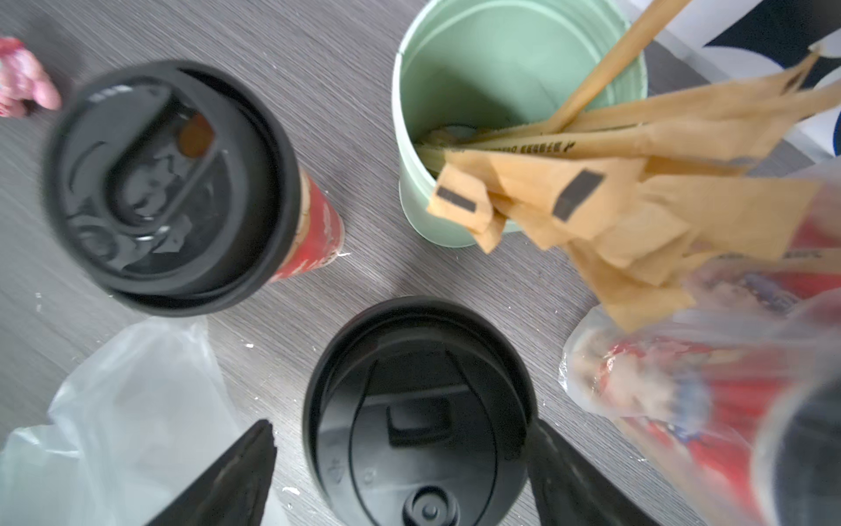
Q: Which would be the incorrect pick if the instruction was 'take the one on the right in this view', the cup or the lid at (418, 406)?
A: the cup
Q: In a mirror-image copy of the picture, is the lid farther left than the cup?
A: yes
Q: If a printer prints this photo starting from its bottom edge, which of the cup or the lid gets printed first?
A: the lid
